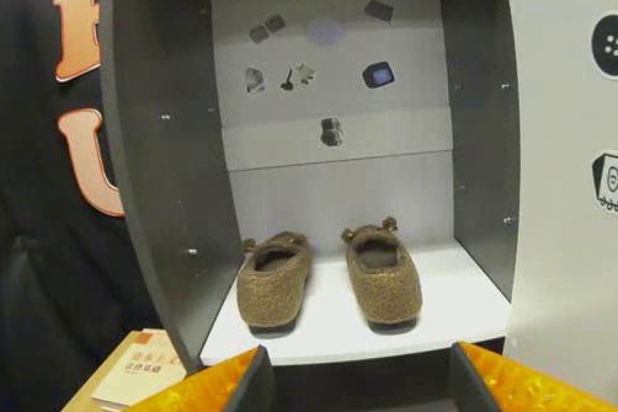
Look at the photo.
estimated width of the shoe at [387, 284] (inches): 2.7
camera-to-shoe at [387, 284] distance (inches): 15.4
